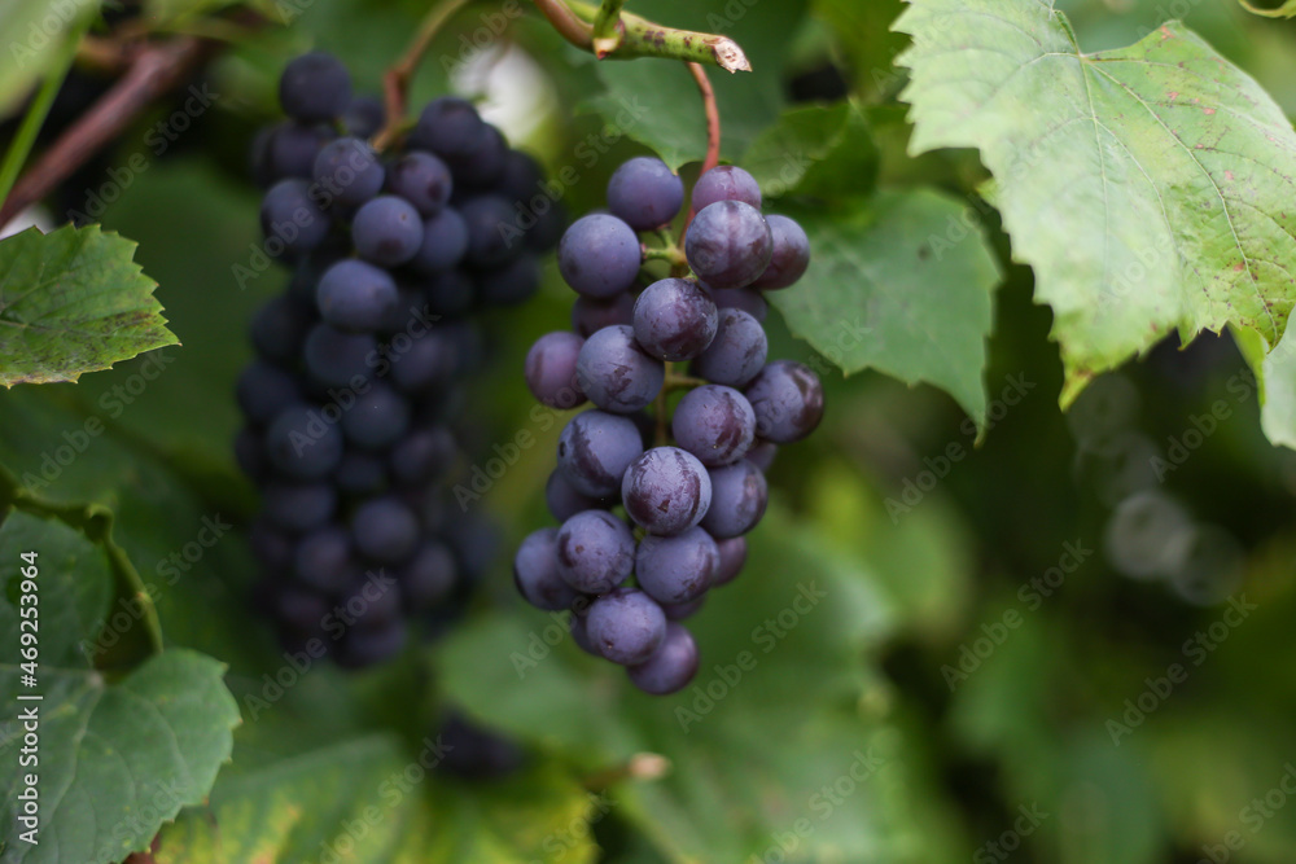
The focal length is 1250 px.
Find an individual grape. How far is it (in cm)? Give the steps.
Position in the image: (666, 491)
Endpoints: (621, 487), (710, 494)
Apparent span = √((710 − 621)² + (494 − 487)²) = 89 px
Real span ≈ 1.5 cm
Depth = focal length × real span ÷ apparent span = 1250 × 1.5 ÷ 89 = 21.1 cm
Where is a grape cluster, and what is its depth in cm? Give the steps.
Position in the image: (371, 354)
Endpoints: (345, 659), (376, 100)
Apparent span = √((376 − 345)² + (659 − 100)²) = 560 px
Real span ≈ 11.8 cm
Depth = focal length × real span ÷ apparent span = 1250 × 11.8 ÷ 560 = 26.3 cm
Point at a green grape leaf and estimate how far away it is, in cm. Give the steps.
Position in the image: (898, 292)
Endpoints: (784, 209), (984, 351)
Apparent span = √((984 − 784)² + (351 − 209)²) = 245 px
Real span ≈ 4.9 cm
Depth = focal length × real span ÷ apparent span = 1250 × 4.9 ÷ 245 = 25.0 cm
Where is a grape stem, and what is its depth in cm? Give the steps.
Position in the image: (709, 135)
Endpoints: (682, 248), (705, 70)
Apparent span = √((705 − 682)² + (248 − 70)²) = 179 px
Real span ≈ 3.3 cm
Depth = focal length × real span ÷ apparent span = 1250 × 3.3 ÷ 179 = 23.0 cm
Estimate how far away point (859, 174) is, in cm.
25.2
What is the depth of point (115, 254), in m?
0.22
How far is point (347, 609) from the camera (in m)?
0.28
